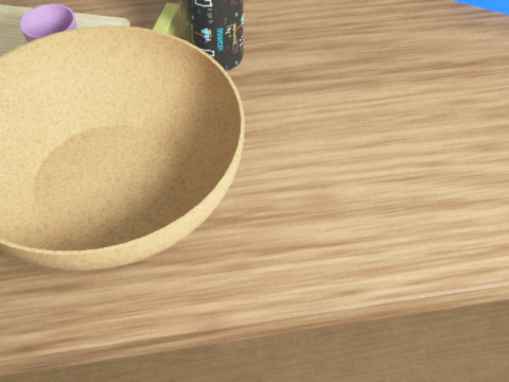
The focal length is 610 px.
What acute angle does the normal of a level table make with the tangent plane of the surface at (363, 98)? approx. 90 deg
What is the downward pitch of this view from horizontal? approx. 53 deg
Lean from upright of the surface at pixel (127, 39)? approx. 6 deg
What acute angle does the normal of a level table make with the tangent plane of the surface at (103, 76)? approx. 42 deg
